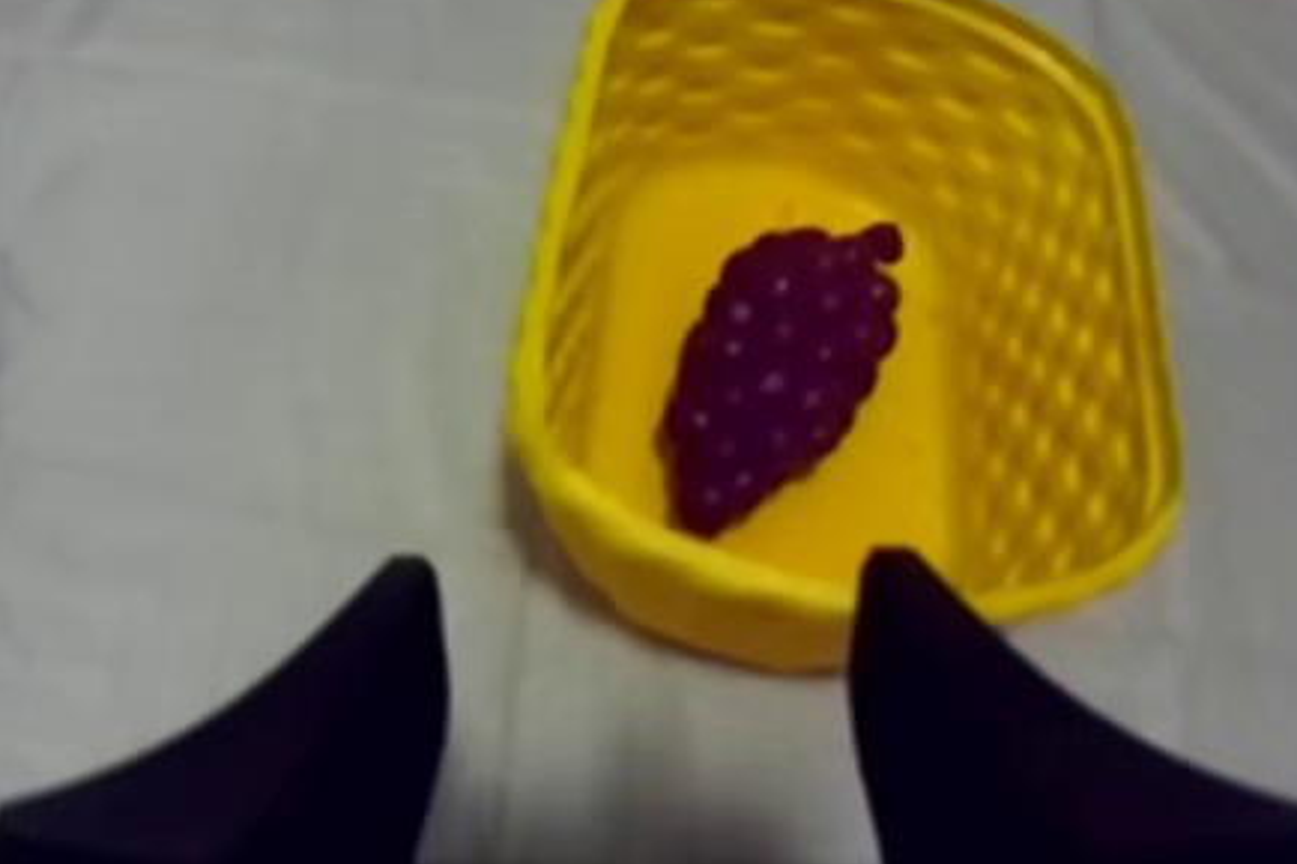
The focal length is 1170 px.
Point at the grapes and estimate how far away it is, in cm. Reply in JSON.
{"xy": [781, 372], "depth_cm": 34.7}
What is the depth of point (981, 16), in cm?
36.9
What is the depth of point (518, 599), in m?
0.34
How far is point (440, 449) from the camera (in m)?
0.36
